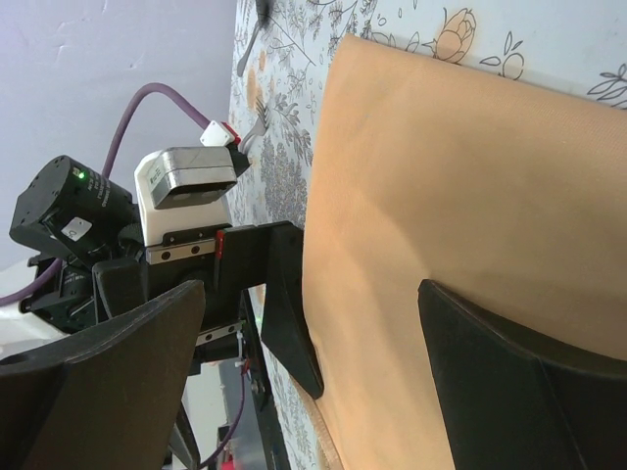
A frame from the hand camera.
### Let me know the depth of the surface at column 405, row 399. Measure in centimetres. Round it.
That's 17 centimetres.

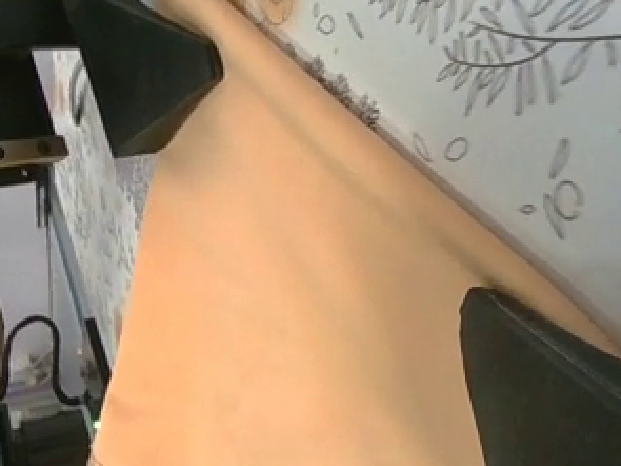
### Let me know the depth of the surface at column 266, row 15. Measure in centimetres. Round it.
That's 23 centimetres.

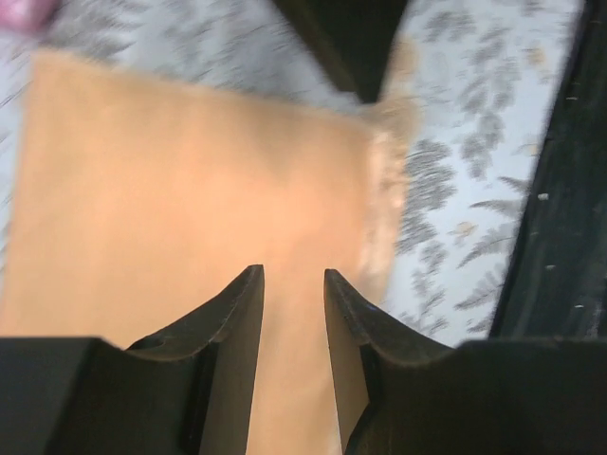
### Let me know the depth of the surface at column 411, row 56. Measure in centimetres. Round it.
That's 25 centimetres.

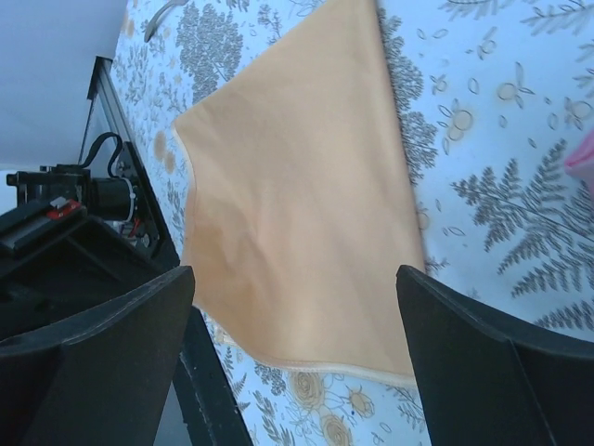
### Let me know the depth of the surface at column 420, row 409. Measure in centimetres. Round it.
That's 22 centimetres.

